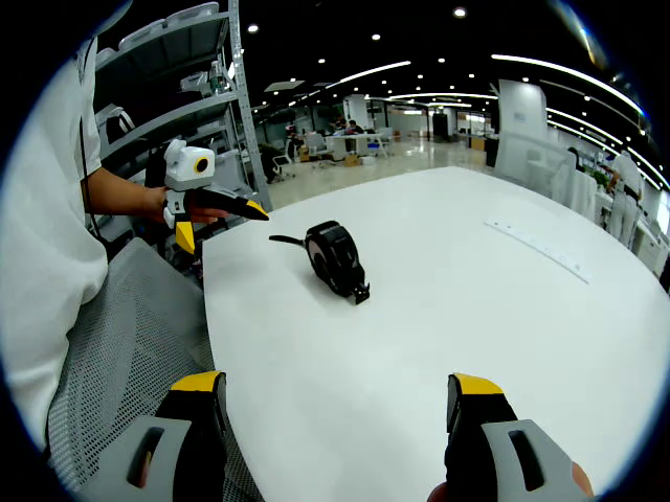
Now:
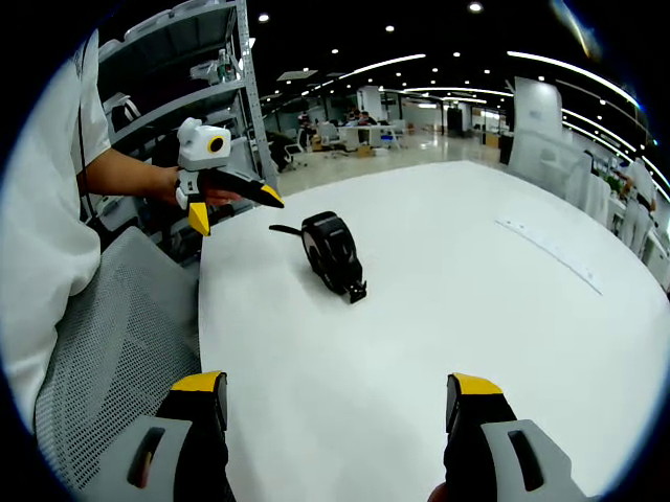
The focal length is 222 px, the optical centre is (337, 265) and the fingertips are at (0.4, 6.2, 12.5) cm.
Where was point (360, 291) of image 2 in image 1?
[364, 292]
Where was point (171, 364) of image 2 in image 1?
[181, 373]
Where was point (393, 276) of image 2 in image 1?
[391, 281]
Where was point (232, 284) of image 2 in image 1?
[237, 292]
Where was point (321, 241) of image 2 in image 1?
[327, 248]
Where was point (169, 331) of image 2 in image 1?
[176, 340]
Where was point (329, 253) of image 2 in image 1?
[334, 259]
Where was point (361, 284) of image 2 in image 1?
[365, 286]
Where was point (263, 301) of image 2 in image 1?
[270, 306]
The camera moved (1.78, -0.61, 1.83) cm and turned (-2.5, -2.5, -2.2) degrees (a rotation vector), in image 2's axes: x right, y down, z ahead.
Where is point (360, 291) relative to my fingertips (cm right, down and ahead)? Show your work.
Same point in image 1: (364, 292)
Lens distortion: small
Corrected for the turn = (364, 292) rotated by (2.5, 2.5, 2.2) degrees = (373, 284)
Shift in x = 373 - 360 = 13 px
Pixels from centre = 373 - 337 = 36 px
Depth = (focal length * move right - pixels from centre * move ahead) / shift = (222 * 1.78 - 36 * 1.83) / 13 = (395.16 - 65.88) / 13 = 329.28 / 13 = 25.3 cm
Right of the camera = (x - centre x) * depth / focal length = (360 - 337) * 25.3 / 222 = 2.6 cm
Down from the camera = (y - centre y) * depth / focal length = (291 - 265) * 25.3 / 222 = 3.0 cm
From the fingertips = (right, down, depth) - fingertips = (2.6, 3.0, 25.3) - (0.4, 6.2, 12.5) = (2.2, -3.2, 12.8) cm
Between the fingers? no
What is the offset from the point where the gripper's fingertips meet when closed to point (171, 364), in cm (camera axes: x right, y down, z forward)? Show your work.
Same point in image 1: (181, 373)
Lens distortion: too large to triangulate
Depth ~ 19.0 cm
Right of the camera ~ -19.9 cm
Down from the camera ~ 11.9 cm
From the fingertips = (right, down, depth) - fingertips = (-19.9, 11.9, 19.0) - (0.4, 6.2, 12.5) = (-20.3, 5.7, 6.5) cm
Between the fingers? no
